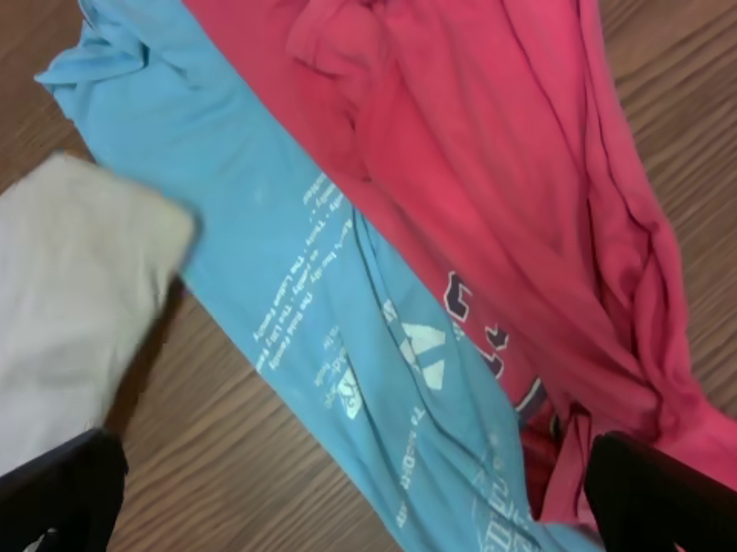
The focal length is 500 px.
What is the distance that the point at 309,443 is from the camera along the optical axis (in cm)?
30.4

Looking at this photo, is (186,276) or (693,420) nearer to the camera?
(693,420)

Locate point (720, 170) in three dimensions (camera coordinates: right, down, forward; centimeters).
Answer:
(20.0, -6.0, 28.6)

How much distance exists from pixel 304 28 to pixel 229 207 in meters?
0.120

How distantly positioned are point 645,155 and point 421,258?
14.2 centimetres

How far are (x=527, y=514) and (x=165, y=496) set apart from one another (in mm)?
221

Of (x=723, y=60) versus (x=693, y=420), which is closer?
(x=693, y=420)

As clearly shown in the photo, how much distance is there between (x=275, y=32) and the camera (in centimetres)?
30.5

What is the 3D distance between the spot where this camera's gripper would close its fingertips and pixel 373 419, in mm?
209

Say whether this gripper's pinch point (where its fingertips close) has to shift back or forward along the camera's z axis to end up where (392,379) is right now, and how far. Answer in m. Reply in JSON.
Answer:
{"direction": "forward", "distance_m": 0.201}

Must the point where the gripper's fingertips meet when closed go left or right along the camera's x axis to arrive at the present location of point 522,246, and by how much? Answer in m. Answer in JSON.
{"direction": "right", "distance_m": 0.085}

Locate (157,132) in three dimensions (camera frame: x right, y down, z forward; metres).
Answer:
(-0.137, -0.093, 0.317)

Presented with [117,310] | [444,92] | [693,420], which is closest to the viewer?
[693,420]

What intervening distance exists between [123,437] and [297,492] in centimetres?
11.9

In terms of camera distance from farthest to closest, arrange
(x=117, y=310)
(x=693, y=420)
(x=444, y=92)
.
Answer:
(x=117, y=310) → (x=444, y=92) → (x=693, y=420)

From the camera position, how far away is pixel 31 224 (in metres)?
0.320

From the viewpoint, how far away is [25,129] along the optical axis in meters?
0.339

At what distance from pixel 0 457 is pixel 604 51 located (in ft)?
1.480

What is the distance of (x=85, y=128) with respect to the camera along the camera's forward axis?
1.050ft

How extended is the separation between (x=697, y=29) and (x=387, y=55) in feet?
0.591

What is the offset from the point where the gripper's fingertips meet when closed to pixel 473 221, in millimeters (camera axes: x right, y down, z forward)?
(61, -65, 184)

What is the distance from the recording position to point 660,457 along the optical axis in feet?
0.264

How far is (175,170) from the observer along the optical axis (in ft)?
1.031

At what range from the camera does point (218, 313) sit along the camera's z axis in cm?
31.3

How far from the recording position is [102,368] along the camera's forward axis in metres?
0.309

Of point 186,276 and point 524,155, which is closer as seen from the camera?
point 524,155

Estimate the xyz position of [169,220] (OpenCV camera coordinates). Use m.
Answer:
(-0.126, -0.035, 0.310)
